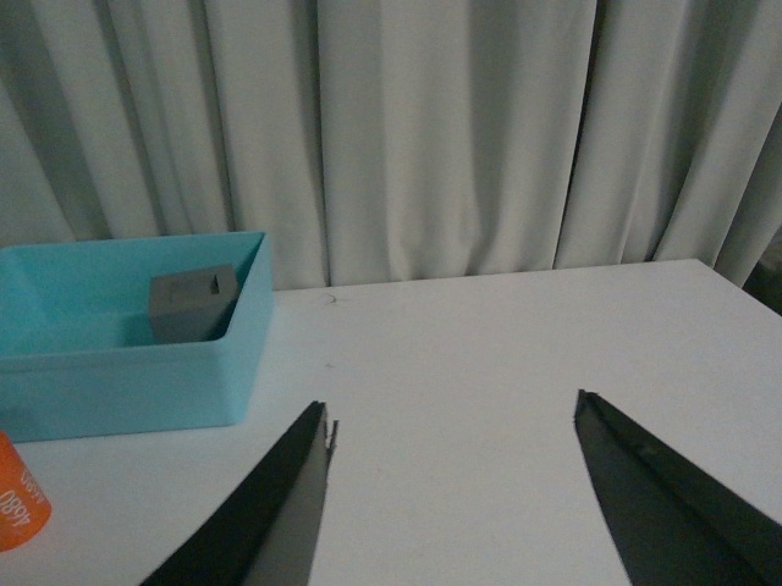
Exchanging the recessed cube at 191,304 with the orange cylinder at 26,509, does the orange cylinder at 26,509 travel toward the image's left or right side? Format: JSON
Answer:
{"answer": "right"}
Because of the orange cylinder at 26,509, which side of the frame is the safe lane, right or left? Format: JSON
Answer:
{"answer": "right"}
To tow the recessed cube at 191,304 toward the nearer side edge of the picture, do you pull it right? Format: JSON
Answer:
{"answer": "no"}
